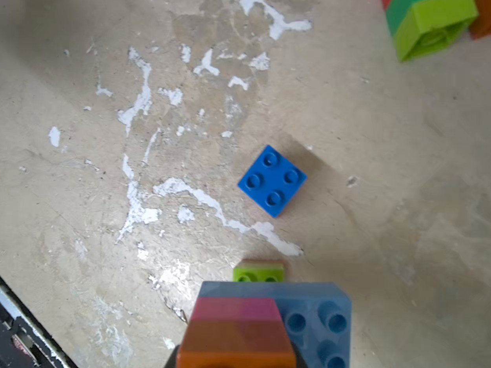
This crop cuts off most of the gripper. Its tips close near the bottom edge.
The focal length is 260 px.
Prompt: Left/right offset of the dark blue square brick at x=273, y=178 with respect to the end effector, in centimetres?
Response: Just about 2.5 cm right.

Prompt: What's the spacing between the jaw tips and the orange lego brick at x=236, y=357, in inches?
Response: The orange lego brick at x=236, y=357 is 1.2 in away.

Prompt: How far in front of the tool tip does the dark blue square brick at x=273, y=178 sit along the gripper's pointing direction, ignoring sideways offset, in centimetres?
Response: That'd be 9.2 cm.

